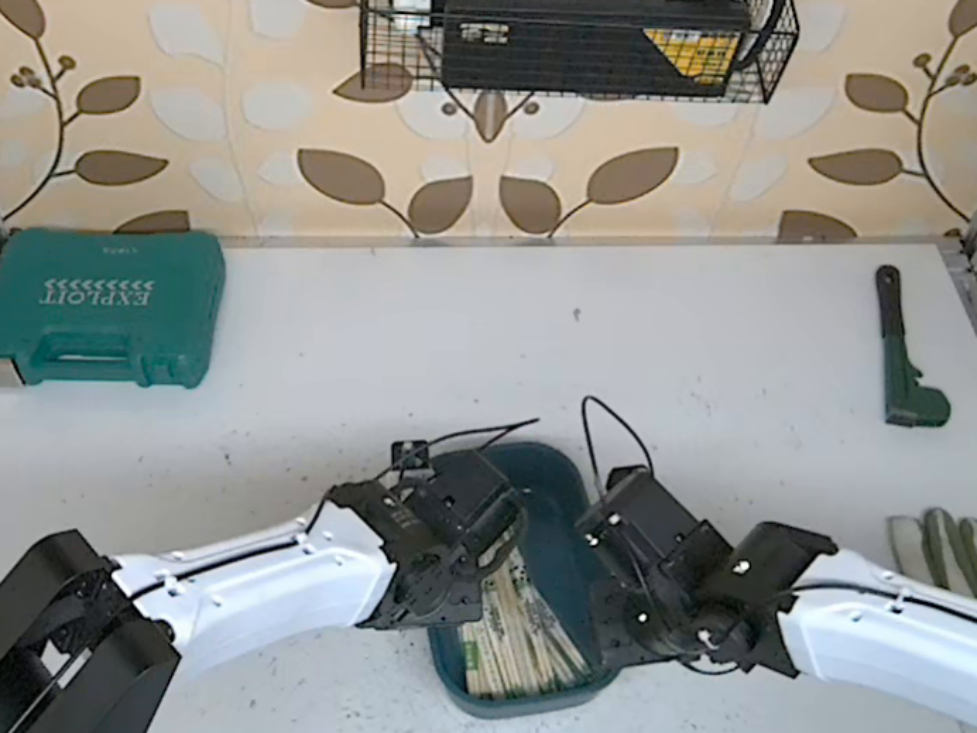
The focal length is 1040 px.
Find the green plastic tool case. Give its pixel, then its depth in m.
(133, 304), 1.104 m
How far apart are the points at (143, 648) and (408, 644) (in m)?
0.48
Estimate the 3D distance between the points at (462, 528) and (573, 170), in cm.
60.2
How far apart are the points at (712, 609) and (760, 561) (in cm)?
4.1
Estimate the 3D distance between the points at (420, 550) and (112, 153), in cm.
72.0
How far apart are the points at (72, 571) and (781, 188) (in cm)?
96.2
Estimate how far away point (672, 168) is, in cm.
118.3
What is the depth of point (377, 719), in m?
0.88
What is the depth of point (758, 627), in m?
0.60
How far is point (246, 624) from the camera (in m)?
0.54
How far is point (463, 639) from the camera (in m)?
0.91
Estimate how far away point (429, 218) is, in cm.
123.8
